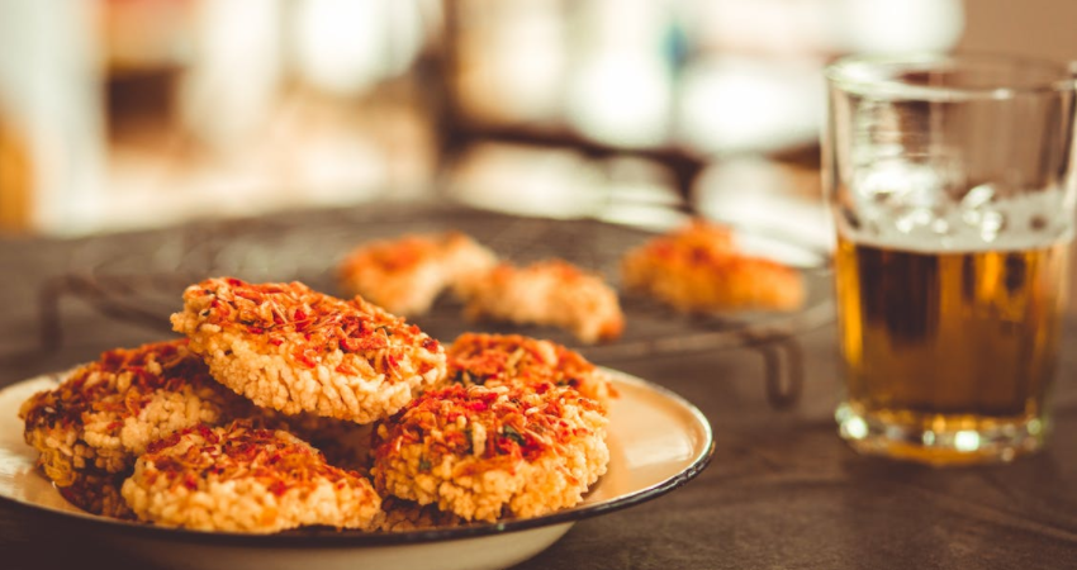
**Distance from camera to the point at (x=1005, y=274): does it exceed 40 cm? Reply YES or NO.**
YES

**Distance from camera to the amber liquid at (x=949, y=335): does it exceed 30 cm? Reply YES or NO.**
YES

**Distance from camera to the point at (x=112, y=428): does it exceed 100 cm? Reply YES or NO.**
NO

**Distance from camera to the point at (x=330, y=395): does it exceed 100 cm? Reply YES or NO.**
NO

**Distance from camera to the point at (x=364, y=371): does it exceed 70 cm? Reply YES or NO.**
NO

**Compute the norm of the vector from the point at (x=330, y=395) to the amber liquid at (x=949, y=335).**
About 21.5 cm

